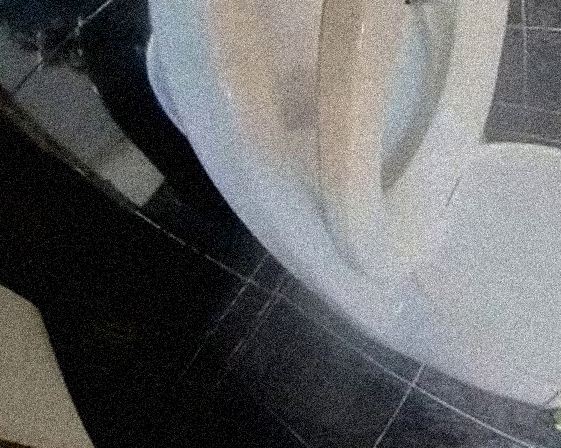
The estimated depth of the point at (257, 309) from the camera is 822 mm.
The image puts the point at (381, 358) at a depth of 623 mm.
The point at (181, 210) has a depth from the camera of 614 mm.
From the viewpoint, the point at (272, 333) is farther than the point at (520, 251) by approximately 450 mm.
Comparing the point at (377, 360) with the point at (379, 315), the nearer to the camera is the point at (379, 315).
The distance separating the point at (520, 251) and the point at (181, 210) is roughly 580 mm.
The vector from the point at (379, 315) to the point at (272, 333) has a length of 435 mm.
